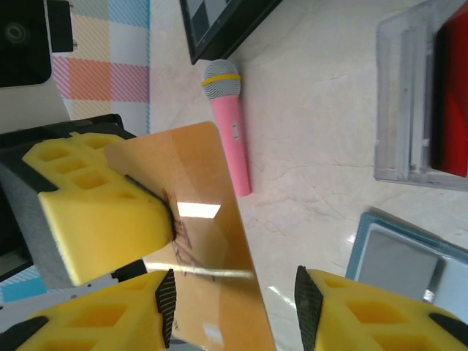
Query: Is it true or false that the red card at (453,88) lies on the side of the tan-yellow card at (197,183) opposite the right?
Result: false
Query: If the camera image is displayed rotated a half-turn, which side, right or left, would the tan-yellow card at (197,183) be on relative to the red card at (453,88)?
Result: right
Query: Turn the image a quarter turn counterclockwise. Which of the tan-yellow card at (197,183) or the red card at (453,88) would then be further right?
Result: the tan-yellow card
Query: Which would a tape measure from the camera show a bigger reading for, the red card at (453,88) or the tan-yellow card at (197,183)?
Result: the red card
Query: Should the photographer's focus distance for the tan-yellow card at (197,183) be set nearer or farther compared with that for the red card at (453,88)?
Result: nearer
